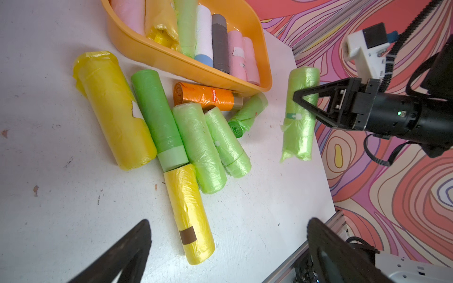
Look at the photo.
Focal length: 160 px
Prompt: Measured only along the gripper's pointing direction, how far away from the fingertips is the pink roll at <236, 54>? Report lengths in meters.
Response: 0.355 m more.

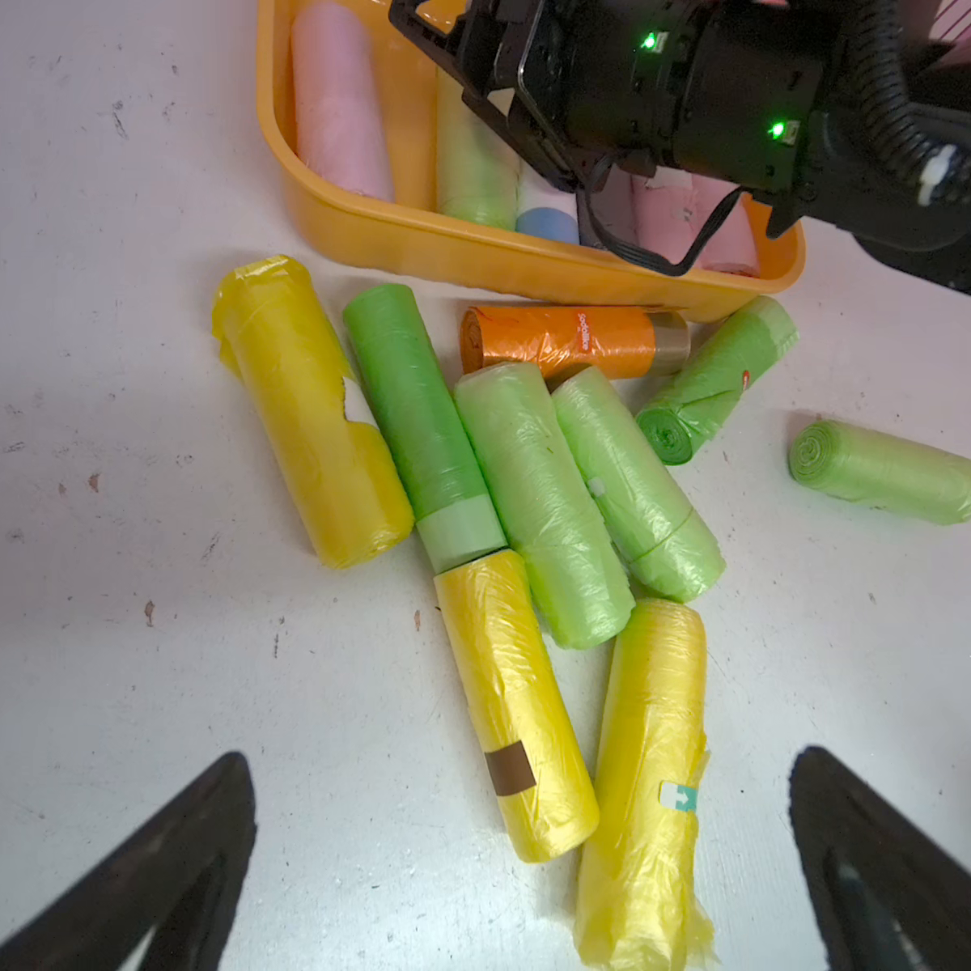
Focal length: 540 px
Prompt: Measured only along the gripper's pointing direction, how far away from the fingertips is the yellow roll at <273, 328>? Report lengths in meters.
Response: 0.197 m more.

